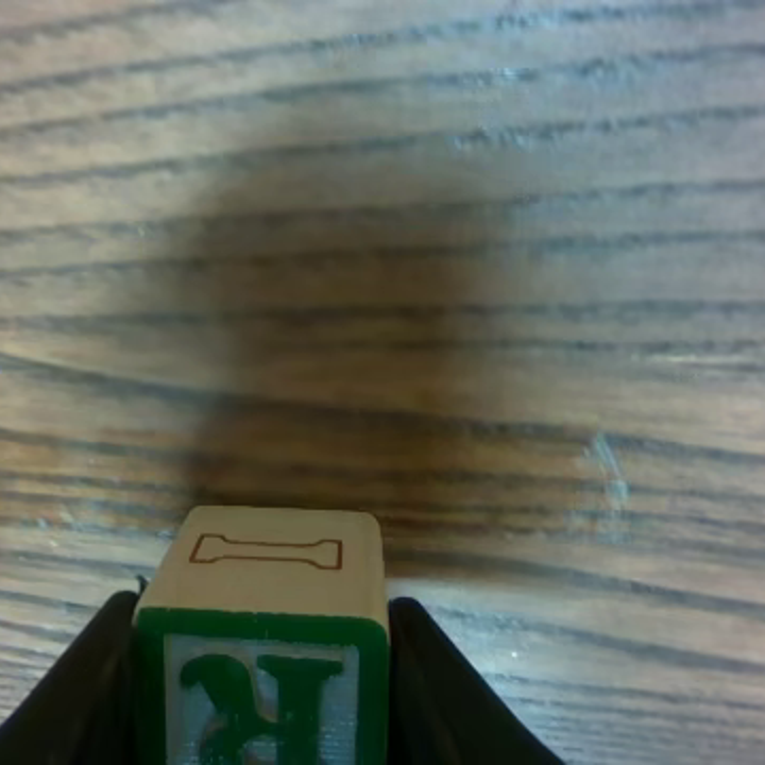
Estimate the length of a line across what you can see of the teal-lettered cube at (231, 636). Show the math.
Physical size ≈ 2.8 cm
Endpoints: (137, 636), (387, 636)
Size in pixels = 387 − 137 = 250 px
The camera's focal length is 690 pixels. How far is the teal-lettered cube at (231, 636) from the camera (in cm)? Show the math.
Depth = focal length × physical size / size in pixels = 690 × 2.8 / 250 = 7.7 cm
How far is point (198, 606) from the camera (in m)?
0.077
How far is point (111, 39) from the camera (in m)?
0.099
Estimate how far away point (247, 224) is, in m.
0.102
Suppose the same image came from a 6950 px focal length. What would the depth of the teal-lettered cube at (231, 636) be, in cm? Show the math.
Depth = focal length × physical size / size in pixels = 6950 × 2.8 / 250 = 77.8 cm
